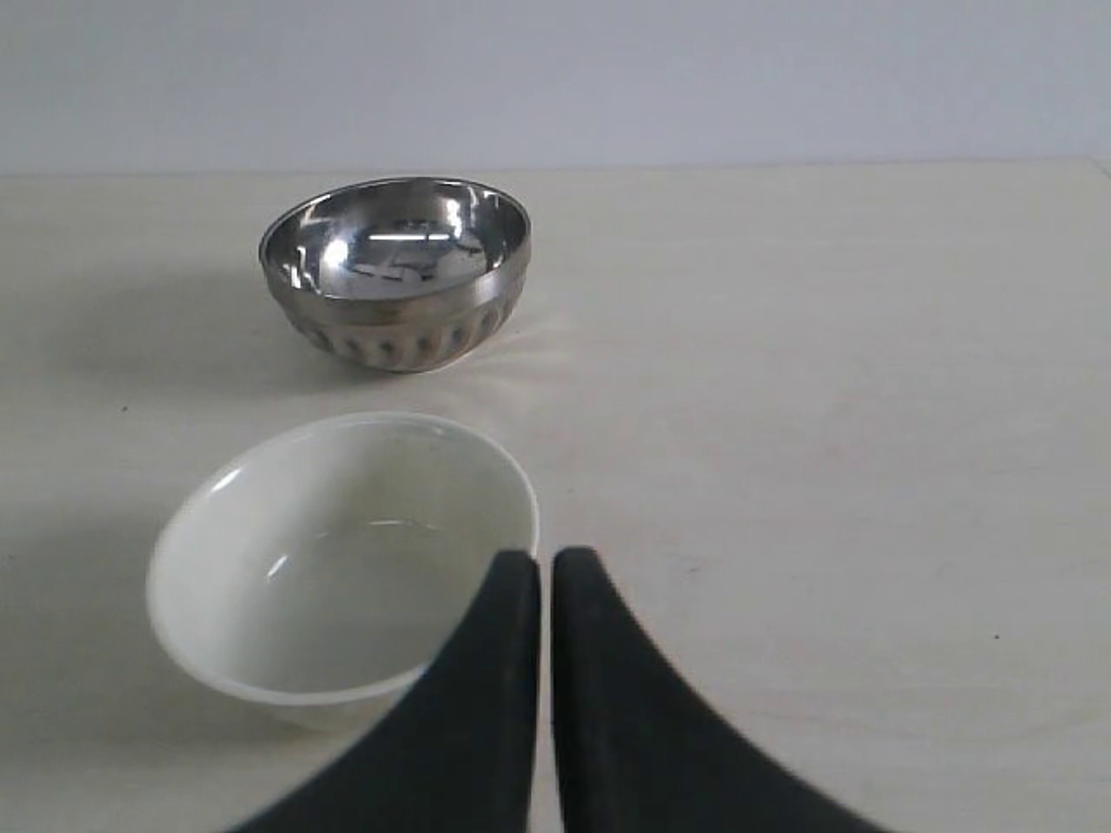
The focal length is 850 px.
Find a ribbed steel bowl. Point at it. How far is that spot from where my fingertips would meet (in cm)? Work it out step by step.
Where the fingertips would meet: pixel (549, 607), depth ≈ 12.0 cm
Ribbed steel bowl: pixel (396, 269), depth ≈ 46.9 cm
Forward = object depth - fingertip depth = 46.9 - 12.0 = 34.9 cm
Right of the fingertips ≈ -8.5 cm
Down from the fingertips ≈ -9.2 cm
Straight-line distance = √(forward² + right² + down²) = √(34.9² + (-8.5)² + (-9.2)²) = 37.1 cm
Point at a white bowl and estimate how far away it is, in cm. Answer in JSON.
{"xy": [344, 559], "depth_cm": 34.2}
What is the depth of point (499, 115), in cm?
65.8
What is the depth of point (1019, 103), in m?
0.636
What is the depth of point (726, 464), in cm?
39.0
